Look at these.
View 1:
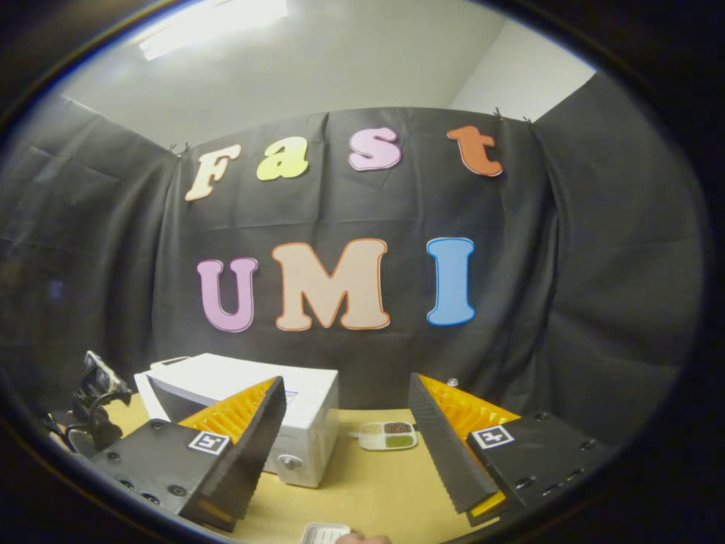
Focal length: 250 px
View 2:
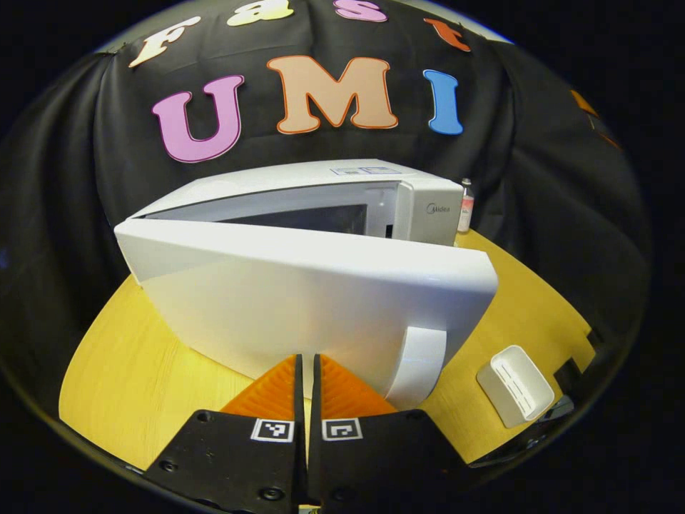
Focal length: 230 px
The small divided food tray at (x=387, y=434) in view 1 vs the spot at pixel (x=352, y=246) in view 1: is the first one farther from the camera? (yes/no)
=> No.
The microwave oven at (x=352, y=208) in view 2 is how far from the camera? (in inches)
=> The camera is 10.6 inches from the microwave oven at (x=352, y=208) in view 2.
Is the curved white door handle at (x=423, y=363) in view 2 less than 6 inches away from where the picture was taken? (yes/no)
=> Yes.
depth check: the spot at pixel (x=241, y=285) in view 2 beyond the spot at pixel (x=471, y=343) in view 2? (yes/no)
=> No.
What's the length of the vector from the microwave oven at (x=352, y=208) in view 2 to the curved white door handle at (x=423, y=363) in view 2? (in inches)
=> I get 8.4 inches.
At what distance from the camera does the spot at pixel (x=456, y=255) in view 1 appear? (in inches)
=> 28.2 inches, roughly.
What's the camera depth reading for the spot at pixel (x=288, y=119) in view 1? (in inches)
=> About 32.6 inches from the camera.
